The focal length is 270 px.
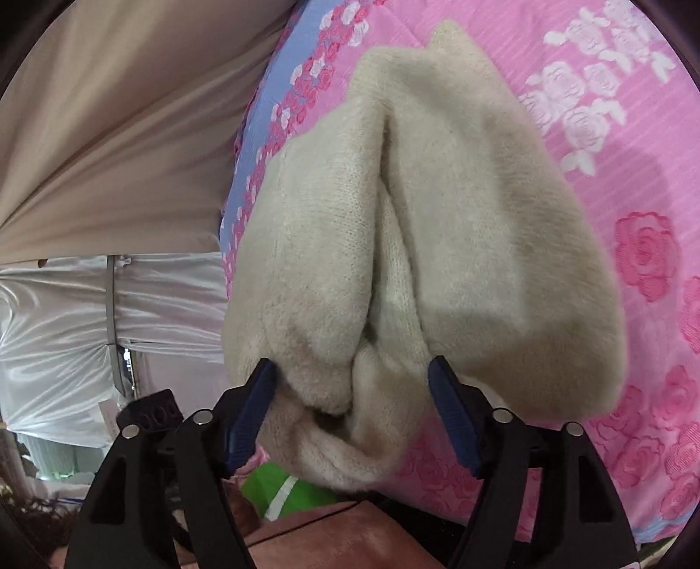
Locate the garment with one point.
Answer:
(416, 228)

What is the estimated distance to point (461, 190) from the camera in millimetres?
116

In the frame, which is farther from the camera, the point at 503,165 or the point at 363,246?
the point at 363,246

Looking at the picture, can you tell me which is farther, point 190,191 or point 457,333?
point 190,191

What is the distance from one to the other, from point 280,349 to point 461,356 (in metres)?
0.09

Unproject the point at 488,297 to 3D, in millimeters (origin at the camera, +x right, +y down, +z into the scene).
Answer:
(62, 3, 112)

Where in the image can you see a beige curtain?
(131, 131)

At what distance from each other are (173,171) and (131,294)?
41.3 cm

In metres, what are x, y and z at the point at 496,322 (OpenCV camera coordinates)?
(0.066, 0.015, 0.111)

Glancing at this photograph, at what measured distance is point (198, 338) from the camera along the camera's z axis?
2.505ft

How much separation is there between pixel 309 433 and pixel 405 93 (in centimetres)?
20.3

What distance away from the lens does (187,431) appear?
6.5cm

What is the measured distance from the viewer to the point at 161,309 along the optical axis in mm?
712

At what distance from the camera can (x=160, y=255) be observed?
746 millimetres

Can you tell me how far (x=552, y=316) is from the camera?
91mm

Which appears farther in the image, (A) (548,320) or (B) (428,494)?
(B) (428,494)

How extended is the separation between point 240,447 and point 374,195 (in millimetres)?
125

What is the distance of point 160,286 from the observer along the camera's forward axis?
0.73 metres

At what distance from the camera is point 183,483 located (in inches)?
1.78
